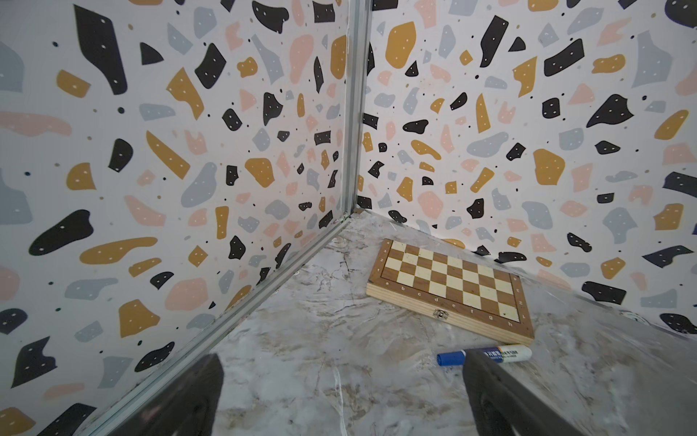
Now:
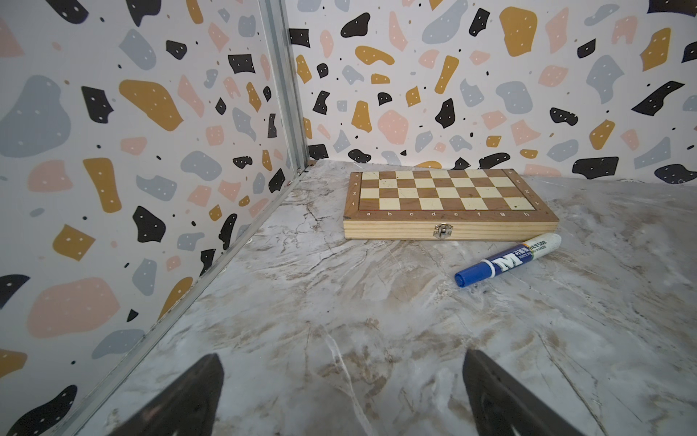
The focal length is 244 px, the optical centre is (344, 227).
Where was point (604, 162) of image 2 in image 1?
[612, 291]
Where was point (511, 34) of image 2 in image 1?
[541, 168]
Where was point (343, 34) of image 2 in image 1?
[404, 128]
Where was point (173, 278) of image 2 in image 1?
[240, 284]
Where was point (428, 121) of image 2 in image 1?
[460, 209]
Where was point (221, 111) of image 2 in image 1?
[300, 172]
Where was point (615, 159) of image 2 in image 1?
[623, 292]
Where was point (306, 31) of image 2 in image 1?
[376, 118]
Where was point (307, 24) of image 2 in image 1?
[378, 114]
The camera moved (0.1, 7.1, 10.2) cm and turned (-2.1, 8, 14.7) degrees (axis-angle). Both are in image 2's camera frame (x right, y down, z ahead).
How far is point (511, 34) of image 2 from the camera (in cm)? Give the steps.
Match in image 1: (541, 168)
Lens distortion: small, but non-square pixels can throw off triangulation
Depth by eye ≈ 34.2 cm
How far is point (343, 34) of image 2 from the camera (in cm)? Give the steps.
Match in image 1: (404, 128)
Lens distortion: small, but non-square pixels can throw off triangulation
Depth by eye ≈ 40.1 cm
